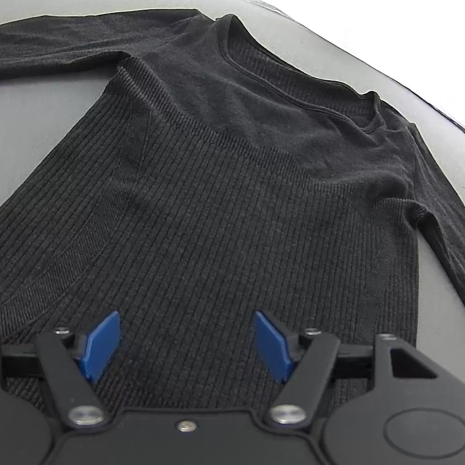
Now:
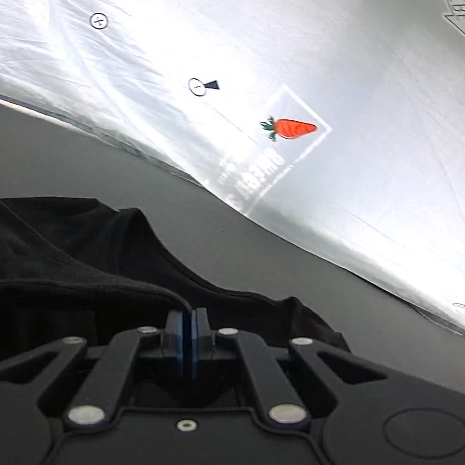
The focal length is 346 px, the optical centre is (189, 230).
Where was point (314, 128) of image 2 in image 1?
out of view
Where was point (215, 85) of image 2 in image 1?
out of view
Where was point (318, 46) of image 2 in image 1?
out of view
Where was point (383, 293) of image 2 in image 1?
[440, 115]
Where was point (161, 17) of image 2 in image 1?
out of view
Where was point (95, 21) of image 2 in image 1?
out of view
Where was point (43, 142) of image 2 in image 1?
out of view
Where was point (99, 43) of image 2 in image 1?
out of view
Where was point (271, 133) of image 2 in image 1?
out of view
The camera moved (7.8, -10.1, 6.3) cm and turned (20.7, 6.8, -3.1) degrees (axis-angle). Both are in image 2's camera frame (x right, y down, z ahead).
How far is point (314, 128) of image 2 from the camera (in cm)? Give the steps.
In image 1: out of view, so can't triangulate
Estimated depth ≈ 40.8 cm
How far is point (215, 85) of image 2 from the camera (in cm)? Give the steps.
In image 1: out of view, so can't triangulate
Estimated depth ≈ 43.8 cm
